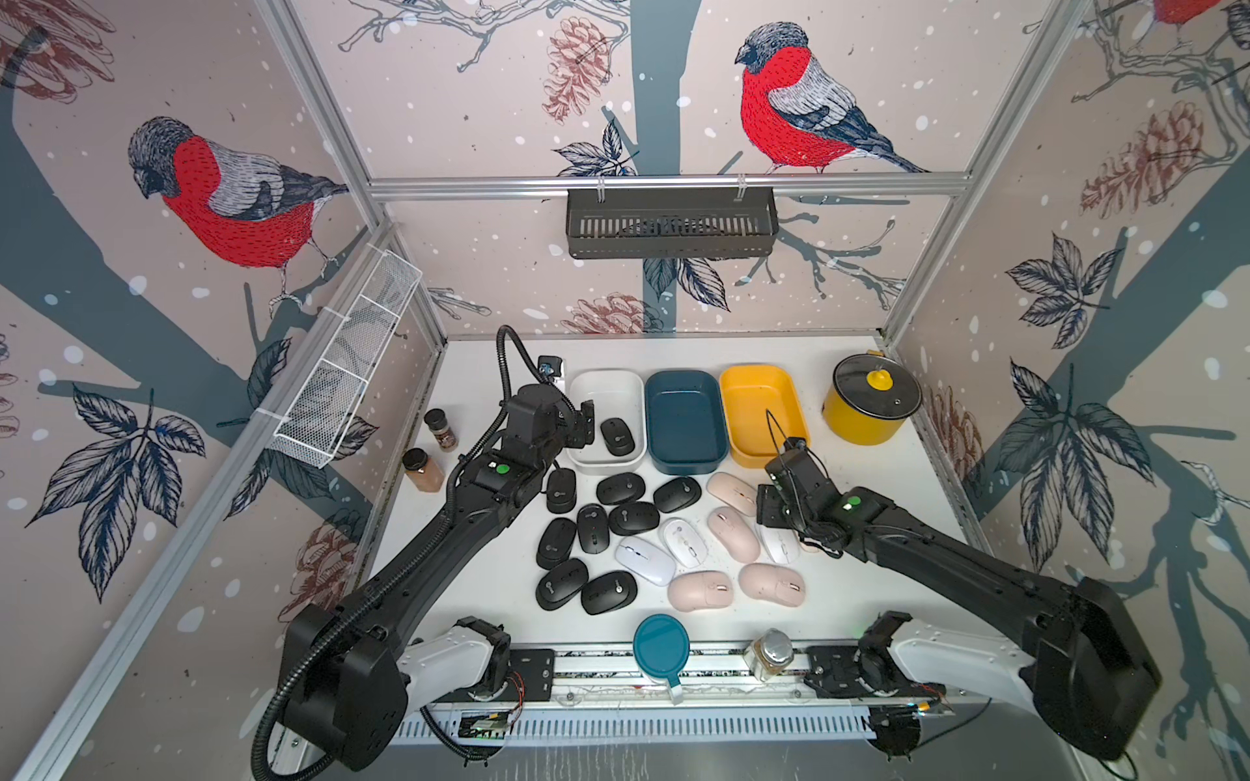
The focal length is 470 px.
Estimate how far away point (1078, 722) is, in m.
0.41
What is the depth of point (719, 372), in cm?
107.3
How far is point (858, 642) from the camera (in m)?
0.68
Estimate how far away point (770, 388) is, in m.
1.10
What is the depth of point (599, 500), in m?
0.93
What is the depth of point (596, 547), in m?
0.87
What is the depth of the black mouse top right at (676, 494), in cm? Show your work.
Actual size ≈ 10.1 cm
Opposite edges: (652, 503), (701, 486)
Apparent size = √((701 − 652)² + (503 − 486)²) = 52 px
Distance from the camera = focal length × actual size ÷ apparent size = 470 × 10.1 ÷ 52 = 91.3 cm
